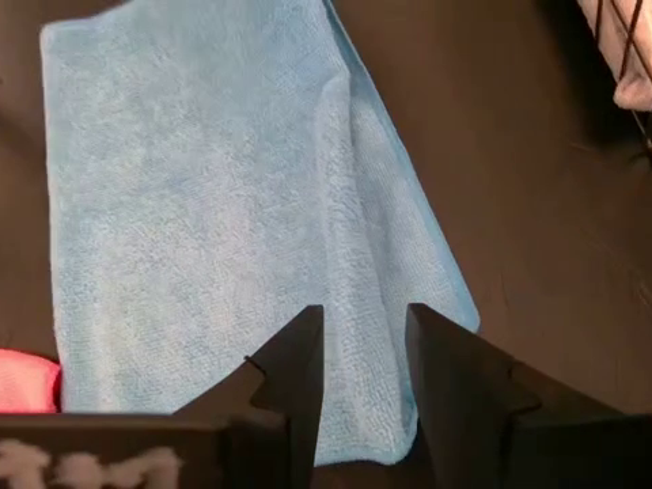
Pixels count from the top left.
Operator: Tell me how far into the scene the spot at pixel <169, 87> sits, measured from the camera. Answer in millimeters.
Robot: 268 millimeters or so.
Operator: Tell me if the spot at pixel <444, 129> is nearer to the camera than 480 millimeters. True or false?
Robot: true
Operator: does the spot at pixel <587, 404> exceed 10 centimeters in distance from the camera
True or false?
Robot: false
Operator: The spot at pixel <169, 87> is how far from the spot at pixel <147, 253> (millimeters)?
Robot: About 108 millimeters, straight-line.
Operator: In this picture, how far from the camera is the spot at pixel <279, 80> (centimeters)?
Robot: Somewhere near 25.0 centimeters.
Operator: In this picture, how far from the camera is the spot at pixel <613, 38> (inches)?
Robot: That's 7.3 inches.
